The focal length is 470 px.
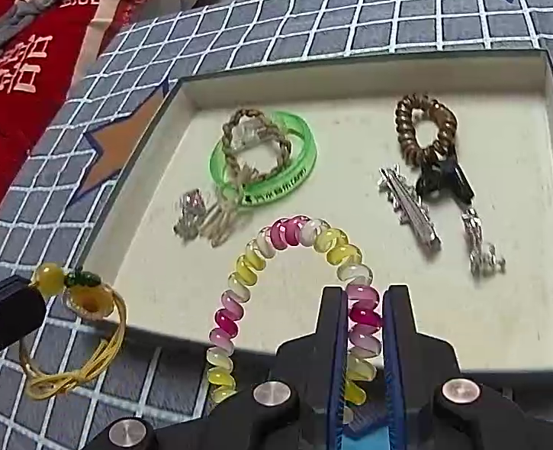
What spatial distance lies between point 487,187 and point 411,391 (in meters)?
0.203

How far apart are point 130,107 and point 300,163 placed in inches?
9.47

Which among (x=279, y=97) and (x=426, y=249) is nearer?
(x=426, y=249)

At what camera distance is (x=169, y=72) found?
0.465 m

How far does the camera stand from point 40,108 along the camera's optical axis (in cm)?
95.1

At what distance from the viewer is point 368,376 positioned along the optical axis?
121mm

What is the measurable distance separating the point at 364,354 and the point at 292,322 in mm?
128

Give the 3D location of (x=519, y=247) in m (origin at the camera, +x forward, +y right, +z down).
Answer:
(0.225, 0.127, 0.014)

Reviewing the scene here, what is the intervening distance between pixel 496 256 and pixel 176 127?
0.880ft

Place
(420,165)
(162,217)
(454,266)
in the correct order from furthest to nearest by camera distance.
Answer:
(162,217) > (420,165) > (454,266)

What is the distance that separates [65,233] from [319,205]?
8.92 inches

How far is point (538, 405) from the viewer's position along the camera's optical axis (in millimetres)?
179

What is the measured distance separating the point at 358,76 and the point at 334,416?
0.284 meters

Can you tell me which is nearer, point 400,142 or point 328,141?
point 400,142

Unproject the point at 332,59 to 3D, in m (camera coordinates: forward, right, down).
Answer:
(0.321, 0.038, -0.118)

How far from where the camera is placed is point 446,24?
1.162ft

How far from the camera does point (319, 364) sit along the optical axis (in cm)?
9.0

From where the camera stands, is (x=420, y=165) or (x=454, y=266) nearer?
(x=454, y=266)

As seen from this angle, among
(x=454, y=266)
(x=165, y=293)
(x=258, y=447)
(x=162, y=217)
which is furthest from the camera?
(x=162, y=217)

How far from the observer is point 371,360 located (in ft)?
0.439

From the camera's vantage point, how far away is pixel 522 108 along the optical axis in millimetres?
274

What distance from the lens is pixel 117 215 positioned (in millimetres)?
324

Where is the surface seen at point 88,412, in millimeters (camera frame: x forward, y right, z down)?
(267, -124, 120)
